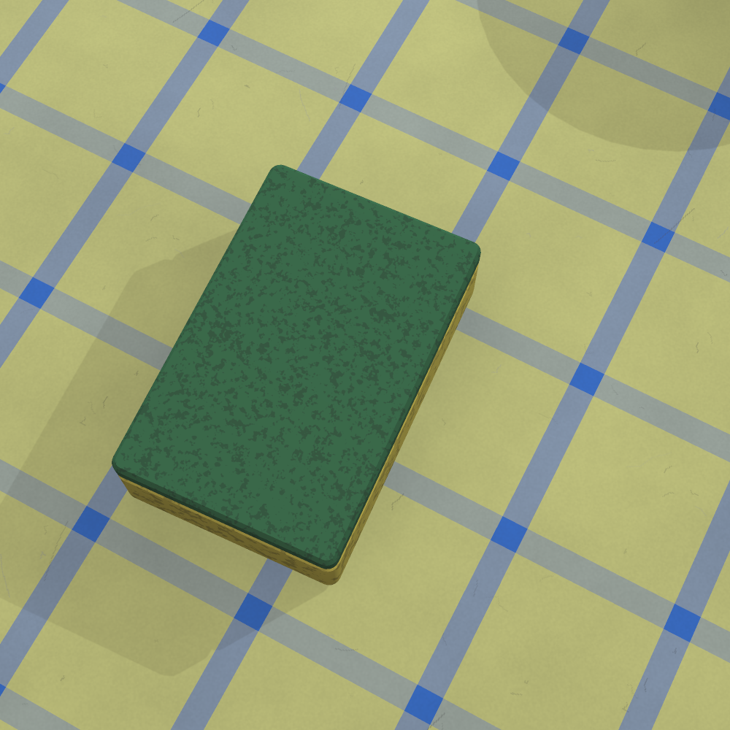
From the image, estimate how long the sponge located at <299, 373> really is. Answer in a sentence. I'd put the sponge located at <299, 373> at 3.7 inches.
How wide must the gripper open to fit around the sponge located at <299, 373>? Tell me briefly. About 2.4 inches across.
